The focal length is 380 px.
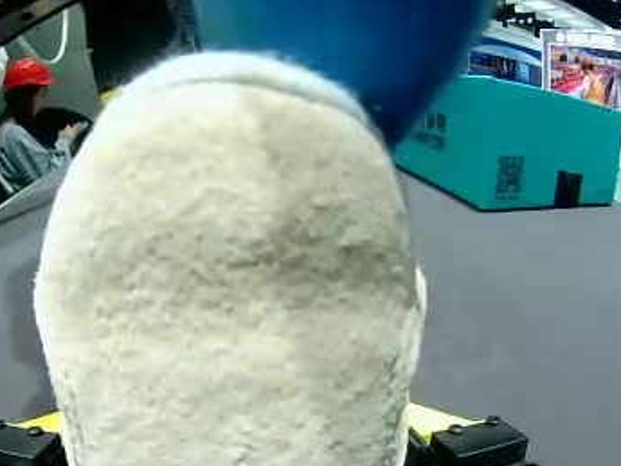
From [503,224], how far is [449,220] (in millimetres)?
59

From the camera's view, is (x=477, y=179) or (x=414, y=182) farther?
(x=414, y=182)

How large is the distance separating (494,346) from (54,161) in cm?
172.9

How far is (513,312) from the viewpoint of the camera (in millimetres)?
208

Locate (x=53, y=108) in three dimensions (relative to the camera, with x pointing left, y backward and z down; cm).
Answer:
(161.8, -198.0, -86.2)

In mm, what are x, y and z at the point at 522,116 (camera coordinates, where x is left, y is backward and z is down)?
(-230, -350, -127)

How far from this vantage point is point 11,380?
13.8cm

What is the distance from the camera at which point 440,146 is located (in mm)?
442

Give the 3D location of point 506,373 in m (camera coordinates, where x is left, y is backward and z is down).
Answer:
(-0.098, -0.159, 0.064)

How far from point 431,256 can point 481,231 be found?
8.6 cm

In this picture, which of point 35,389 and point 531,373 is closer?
point 35,389

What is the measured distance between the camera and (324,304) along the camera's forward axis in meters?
0.054

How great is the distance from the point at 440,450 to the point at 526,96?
1.281 feet

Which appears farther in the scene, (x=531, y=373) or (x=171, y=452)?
(x=531, y=373)

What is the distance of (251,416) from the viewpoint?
5.0 centimetres

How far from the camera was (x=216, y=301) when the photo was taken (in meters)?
0.050

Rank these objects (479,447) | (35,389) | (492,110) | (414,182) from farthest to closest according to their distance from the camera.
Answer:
1. (414,182)
2. (492,110)
3. (35,389)
4. (479,447)

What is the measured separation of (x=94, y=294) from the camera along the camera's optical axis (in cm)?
4.8

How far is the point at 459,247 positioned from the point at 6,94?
1978 millimetres

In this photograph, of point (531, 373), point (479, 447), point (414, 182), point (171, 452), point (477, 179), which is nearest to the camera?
point (171, 452)

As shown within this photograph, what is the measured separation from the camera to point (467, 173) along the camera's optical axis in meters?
0.399

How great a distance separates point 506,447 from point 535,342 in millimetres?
138

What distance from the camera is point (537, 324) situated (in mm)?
194
